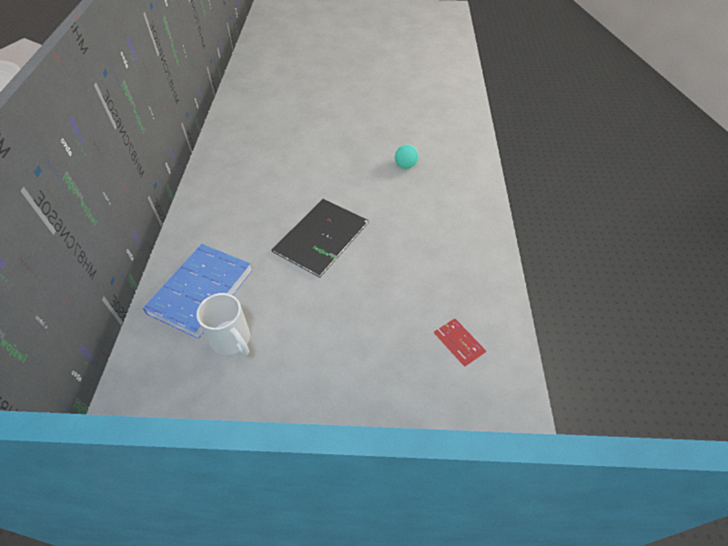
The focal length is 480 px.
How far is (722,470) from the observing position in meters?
0.318

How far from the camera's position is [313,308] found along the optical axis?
91.1cm

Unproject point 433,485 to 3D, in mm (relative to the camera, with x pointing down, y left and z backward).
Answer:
(166, -54, -375)

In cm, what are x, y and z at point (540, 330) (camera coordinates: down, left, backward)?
(22.7, -69.5, -189.0)

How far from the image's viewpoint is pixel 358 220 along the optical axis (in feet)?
3.413

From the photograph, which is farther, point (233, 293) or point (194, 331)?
point (233, 293)

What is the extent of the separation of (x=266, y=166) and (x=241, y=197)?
113 mm

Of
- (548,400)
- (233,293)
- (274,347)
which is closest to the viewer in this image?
(548,400)

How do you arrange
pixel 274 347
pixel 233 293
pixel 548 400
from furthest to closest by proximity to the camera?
pixel 233 293 > pixel 274 347 > pixel 548 400

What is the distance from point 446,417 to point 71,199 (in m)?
0.715

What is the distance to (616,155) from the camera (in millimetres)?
2553

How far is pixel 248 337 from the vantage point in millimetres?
865

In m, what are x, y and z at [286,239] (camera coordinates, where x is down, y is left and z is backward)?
(-0.069, 0.163, -1.005)

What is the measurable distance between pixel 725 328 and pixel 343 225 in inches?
68.51

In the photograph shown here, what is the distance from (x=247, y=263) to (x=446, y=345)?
415 mm

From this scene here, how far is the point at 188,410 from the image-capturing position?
0.788 m

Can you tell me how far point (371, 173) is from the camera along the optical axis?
45.21 inches

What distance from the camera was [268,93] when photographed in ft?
4.436

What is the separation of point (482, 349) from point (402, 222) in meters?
0.338

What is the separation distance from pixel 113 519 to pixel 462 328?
23.75 inches

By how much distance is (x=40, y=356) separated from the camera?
73.6 centimetres

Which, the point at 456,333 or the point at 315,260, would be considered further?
the point at 315,260

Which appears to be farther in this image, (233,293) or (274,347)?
(233,293)
